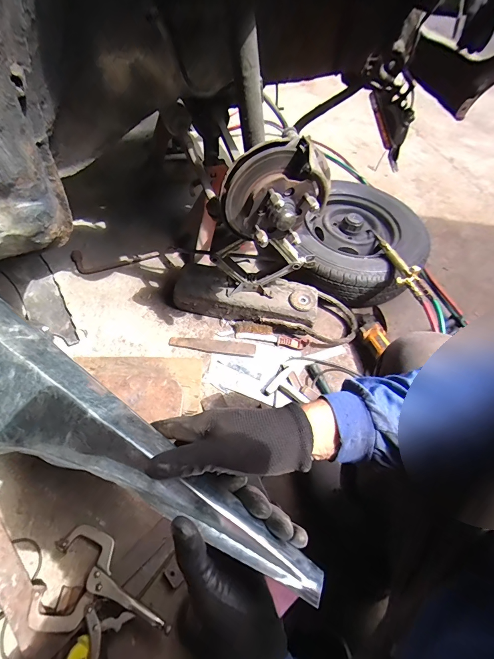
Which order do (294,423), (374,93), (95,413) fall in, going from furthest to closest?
1. (374,93)
2. (95,413)
3. (294,423)

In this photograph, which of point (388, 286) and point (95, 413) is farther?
point (388, 286)

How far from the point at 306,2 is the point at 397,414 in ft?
2.54

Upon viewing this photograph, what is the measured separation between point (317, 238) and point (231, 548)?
99.5cm

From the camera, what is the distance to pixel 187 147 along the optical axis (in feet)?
2.48

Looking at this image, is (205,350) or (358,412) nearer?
(358,412)

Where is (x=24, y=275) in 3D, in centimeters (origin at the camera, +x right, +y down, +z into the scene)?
(-73.2, -17.7, 105.5)

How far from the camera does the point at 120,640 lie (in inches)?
22.91

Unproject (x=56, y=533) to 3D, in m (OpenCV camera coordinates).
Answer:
(-0.399, 0.428, 0.672)

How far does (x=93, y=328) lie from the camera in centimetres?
95.5

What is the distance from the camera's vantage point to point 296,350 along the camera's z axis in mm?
971

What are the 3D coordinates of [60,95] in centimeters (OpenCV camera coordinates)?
(-34.2, -42.9, 58.7)

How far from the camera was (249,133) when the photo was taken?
2.007 feet

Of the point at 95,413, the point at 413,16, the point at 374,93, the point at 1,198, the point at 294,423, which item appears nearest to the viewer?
the point at 294,423

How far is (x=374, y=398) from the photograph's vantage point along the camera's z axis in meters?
0.32

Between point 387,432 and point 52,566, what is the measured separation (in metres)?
0.72

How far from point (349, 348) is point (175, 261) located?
0.68m

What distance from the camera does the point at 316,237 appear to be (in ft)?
3.61

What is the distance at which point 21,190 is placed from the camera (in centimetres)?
43.3

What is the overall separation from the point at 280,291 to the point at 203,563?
0.79 meters

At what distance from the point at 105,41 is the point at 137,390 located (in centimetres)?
60.8

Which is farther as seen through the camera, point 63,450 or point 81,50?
point 81,50

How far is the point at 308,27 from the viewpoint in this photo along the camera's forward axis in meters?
0.66
